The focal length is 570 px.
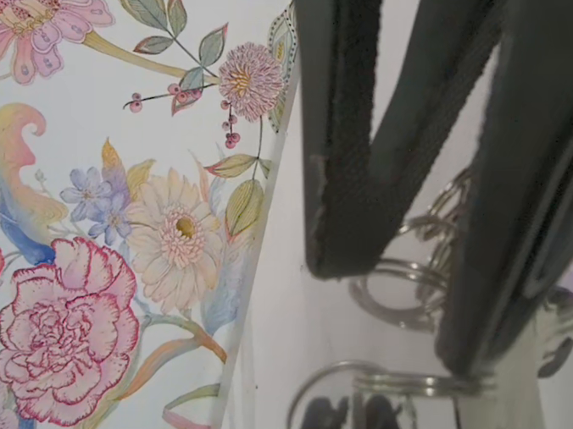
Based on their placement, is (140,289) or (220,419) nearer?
(140,289)

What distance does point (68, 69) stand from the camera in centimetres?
58.2

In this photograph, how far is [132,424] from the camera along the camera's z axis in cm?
64.3

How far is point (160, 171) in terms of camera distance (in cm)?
64.4

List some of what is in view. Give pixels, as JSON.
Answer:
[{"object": "small split ring", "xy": [291, 415]}]

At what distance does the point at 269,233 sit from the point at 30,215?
0.238m

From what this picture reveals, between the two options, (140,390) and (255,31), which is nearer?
(140,390)

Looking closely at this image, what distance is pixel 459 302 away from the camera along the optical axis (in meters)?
0.076

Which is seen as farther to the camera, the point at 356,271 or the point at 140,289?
the point at 140,289

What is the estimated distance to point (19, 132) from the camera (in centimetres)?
56.3

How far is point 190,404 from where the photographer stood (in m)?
0.677

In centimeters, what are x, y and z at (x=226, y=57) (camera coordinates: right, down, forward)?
(-7.0, -18.0, 67.9)

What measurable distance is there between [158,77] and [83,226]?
0.539 ft

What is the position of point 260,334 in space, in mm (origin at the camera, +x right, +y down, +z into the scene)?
(-22, 110, 622)

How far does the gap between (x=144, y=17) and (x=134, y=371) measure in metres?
0.348

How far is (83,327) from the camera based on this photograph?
2.001ft

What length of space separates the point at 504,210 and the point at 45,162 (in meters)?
0.574

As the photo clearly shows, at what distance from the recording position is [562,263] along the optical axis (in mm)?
81
